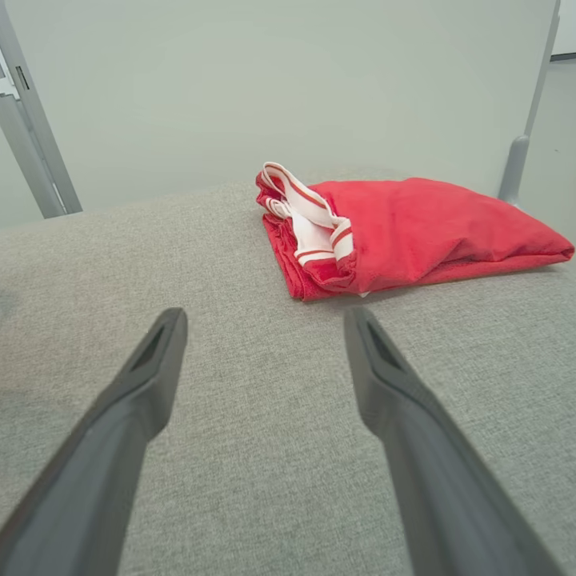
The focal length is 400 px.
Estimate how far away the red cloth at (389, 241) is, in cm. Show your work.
Physical size ~ 22.6 cm
Endpoints: (267, 229), (563, 260)
Size in pixels = sqrt((563 - 267)**2 + (260 - 229)**2) = 298 px
Depth = focal length * physical size / size in pixels = 400 * 22.6 / 298 = 30.3 cm
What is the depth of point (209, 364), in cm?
23.3
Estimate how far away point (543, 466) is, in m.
0.176
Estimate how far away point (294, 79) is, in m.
0.715
